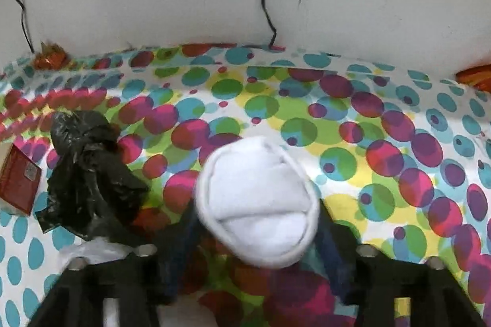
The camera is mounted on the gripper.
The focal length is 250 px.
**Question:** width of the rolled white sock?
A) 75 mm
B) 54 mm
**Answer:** B

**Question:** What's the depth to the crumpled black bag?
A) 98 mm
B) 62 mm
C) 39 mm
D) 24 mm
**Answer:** A

